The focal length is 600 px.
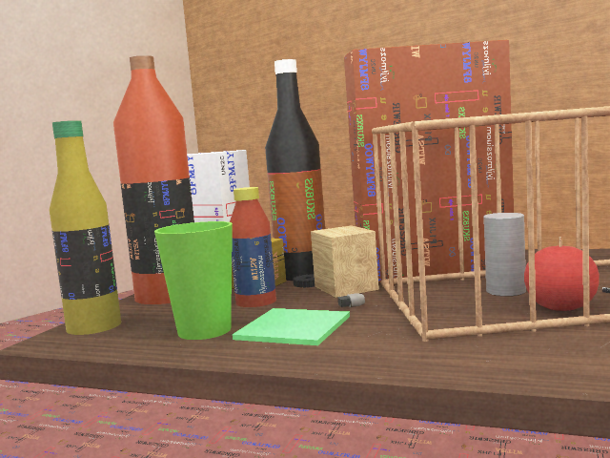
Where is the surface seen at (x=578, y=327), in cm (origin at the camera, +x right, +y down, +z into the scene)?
(25.3, 9.1, 55.3)

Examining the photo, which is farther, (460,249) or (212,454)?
(212,454)

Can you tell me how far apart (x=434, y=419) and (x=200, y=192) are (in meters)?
0.536

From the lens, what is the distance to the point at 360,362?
51.0 cm

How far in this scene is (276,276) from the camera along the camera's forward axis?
0.806 meters

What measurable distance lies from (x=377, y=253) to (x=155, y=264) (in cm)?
28.3

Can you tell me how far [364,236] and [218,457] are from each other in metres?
1.476

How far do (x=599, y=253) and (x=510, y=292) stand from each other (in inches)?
10.37

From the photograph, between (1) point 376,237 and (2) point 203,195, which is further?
(2) point 203,195

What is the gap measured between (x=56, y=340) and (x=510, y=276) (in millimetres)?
502

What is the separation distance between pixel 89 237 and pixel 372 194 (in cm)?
34.4

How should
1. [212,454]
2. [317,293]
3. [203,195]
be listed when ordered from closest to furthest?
[317,293], [203,195], [212,454]

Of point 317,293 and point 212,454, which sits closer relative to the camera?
point 317,293

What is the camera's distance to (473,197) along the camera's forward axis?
0.532 metres

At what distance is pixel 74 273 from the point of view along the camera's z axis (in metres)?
0.644

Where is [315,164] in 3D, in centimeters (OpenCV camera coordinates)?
(1.4, -8.8, 82.0)

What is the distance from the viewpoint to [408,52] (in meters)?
0.743

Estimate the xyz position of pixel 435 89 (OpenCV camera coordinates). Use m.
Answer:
(0.164, -0.176, 0.754)

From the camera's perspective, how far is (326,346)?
55.5 cm

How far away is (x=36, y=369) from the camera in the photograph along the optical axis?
0.598 m

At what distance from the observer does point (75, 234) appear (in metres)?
0.638

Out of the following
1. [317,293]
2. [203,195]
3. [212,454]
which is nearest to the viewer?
[317,293]

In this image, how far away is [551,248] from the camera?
0.602 meters
